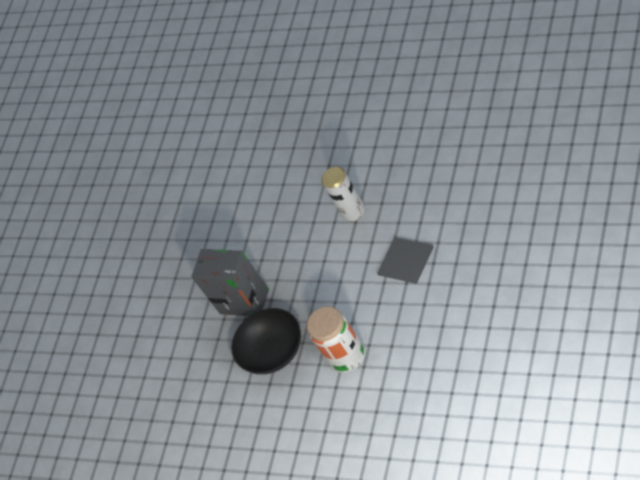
### Find the distance between the bowl at pixel (266, 341) and the camera.
The camera is 11.1 feet from the bowl at pixel (266, 341).

### Need depth of the can at pixel (343, 193) from the camera.
The depth is 11.2 feet.

### Am I right that the jar at pixel (335, 339) is closer to the camera than the spot at (48, 70), or not? Yes or no?
Yes.

### Judging from the image, how far is the bowl at pixel (266, 341) from the tile at pixel (405, 260)?
Around 1.1 feet.

### Relative to the camera, is the spot at (383, 64) nearer than the spot at (338, 315)? Yes or no?
No.

### distance from camera to the tile at pixel (405, 260)?
That's 11.1 feet.

### From the camera, how far is the spot at (346, 370)?
Roughly 10.8 feet from the viewpoint.

### How far off is the spot at (250, 294) from whoever took this picture?
About 11.1 feet from the camera.

